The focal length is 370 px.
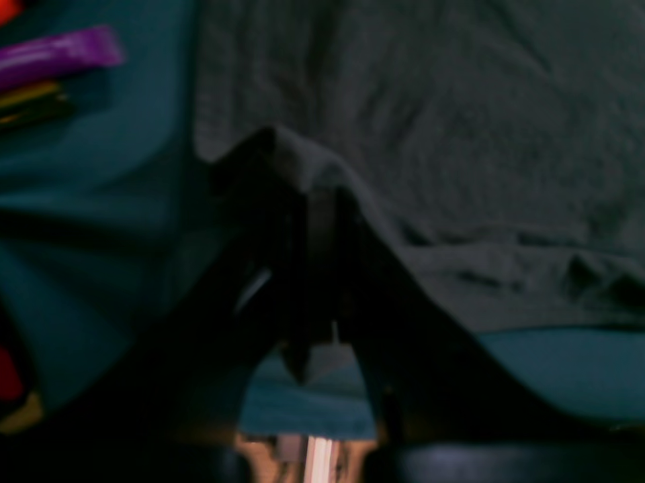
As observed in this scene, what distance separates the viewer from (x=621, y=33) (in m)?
0.208

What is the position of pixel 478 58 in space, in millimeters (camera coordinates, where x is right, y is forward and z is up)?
(83, 196, 98)

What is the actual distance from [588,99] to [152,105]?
0.228 meters

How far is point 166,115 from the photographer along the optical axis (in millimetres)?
165

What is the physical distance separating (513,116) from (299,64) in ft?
0.375

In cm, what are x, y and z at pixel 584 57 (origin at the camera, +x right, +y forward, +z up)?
(14.4, 20.3, 10.2)

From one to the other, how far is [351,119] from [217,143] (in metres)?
0.066

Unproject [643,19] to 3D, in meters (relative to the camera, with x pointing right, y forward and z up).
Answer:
(0.185, 0.211, 0.128)

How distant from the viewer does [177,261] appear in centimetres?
16.0

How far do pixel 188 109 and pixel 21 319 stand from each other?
0.363 feet

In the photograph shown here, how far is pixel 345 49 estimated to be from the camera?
7.23 inches

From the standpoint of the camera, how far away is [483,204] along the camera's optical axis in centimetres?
18.4

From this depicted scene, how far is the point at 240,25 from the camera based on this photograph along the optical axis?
174 millimetres

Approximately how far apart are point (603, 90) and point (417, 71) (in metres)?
0.108

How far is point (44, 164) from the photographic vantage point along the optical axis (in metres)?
0.152

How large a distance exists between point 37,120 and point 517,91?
0.229 m

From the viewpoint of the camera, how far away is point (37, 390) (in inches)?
5.07

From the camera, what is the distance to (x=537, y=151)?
0.195 metres
